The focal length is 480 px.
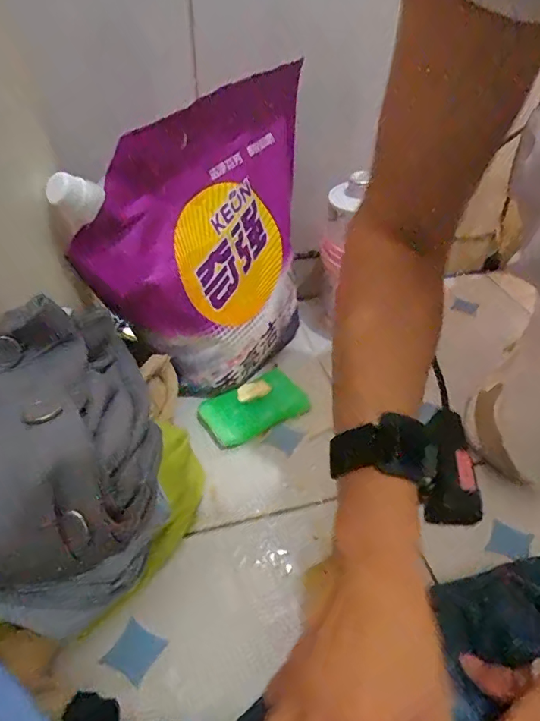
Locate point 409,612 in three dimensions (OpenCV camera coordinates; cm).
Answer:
(7.4, 13.4, 25.8)

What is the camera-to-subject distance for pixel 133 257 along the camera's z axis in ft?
1.253

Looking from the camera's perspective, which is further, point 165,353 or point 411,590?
point 165,353

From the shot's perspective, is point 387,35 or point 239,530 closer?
point 239,530

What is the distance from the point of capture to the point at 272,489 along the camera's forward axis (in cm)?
42.9

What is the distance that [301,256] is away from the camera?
0.596 metres

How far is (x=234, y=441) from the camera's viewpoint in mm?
456

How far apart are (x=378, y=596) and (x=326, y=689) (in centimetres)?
5.3

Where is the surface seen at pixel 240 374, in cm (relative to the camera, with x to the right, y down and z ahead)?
(-3.1, 1.4, 49.4)

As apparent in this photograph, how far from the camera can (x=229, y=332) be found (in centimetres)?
45.8

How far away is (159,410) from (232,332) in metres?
0.100

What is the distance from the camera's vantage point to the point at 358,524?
0.906ft

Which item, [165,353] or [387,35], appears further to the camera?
[387,35]

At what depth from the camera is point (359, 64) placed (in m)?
0.497

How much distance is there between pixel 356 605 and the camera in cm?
25.9

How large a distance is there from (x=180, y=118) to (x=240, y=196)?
100mm

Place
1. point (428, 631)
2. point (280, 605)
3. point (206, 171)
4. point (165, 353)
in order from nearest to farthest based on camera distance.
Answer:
point (428, 631), point (280, 605), point (206, 171), point (165, 353)

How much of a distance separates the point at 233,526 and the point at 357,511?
15.5cm

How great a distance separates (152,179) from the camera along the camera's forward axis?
1.188 ft

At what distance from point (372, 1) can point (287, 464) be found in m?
0.452

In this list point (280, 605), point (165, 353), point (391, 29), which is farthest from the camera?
point (391, 29)

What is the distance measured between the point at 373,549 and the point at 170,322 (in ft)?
0.836

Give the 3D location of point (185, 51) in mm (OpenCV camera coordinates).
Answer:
(-71, -260, 407)
